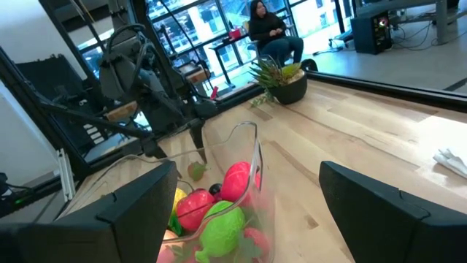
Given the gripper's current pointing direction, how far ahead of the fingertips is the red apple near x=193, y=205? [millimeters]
153 millimeters

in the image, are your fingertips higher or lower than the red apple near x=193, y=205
Higher

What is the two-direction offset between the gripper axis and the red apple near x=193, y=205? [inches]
Left: 2.3 inches; down: 5.5 inches

